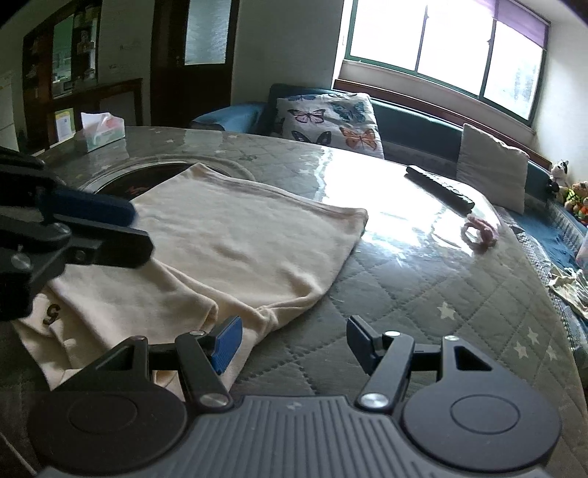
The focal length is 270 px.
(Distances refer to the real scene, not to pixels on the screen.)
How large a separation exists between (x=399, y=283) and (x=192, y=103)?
8.408 ft

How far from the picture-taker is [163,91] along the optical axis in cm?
204.5

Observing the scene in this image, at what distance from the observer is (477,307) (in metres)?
0.242

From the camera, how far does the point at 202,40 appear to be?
188.1 centimetres

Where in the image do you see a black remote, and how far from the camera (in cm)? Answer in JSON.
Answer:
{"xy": [439, 186], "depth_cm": 47.1}

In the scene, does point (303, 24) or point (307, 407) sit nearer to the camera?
point (307, 407)

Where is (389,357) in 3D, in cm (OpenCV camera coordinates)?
(3.0, 3.3, 7.9)

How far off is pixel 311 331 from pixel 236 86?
2.166 m

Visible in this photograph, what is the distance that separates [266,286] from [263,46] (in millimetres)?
2082

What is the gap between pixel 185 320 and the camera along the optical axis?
0.615 feet

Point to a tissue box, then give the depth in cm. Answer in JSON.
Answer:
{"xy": [99, 132], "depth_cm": 48.3}

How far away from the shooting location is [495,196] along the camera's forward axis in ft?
4.751

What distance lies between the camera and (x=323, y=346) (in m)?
0.197

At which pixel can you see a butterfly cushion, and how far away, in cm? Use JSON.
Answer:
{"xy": [331, 121], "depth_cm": 144.3}

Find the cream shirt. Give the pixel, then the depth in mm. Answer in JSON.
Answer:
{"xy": [235, 239], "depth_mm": 276}

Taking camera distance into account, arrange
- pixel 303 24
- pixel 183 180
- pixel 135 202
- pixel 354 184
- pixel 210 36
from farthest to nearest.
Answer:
1. pixel 210 36
2. pixel 303 24
3. pixel 354 184
4. pixel 183 180
5. pixel 135 202

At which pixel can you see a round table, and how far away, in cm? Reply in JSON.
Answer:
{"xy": [423, 279], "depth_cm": 26.9}

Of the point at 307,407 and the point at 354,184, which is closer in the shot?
the point at 307,407

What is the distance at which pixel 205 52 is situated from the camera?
6.425 ft

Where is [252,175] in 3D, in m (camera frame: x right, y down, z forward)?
(-0.066, -0.125, 0.420)

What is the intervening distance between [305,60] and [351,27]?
2.995 feet

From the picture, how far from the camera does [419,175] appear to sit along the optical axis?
0.508 meters
